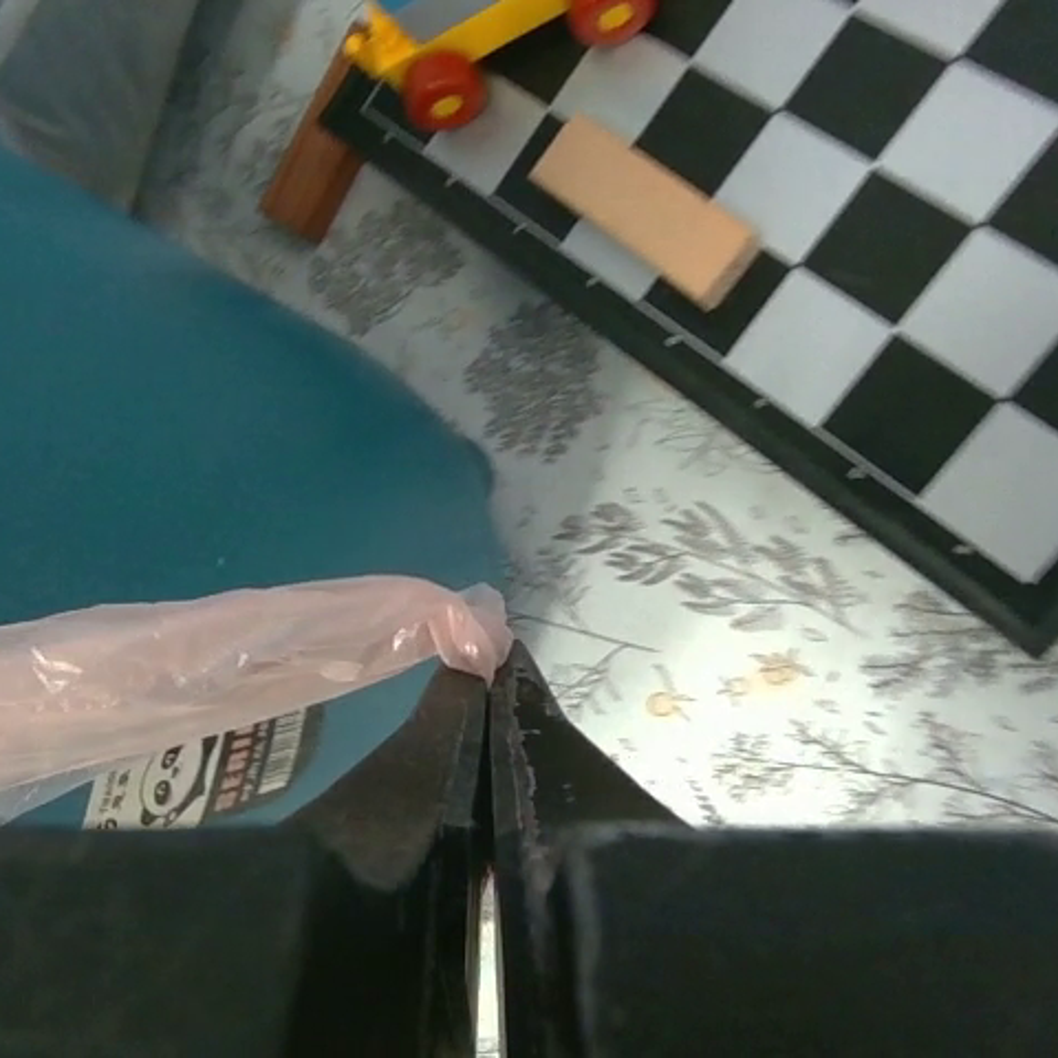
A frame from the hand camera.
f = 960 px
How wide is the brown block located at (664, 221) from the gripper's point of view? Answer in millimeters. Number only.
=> 26
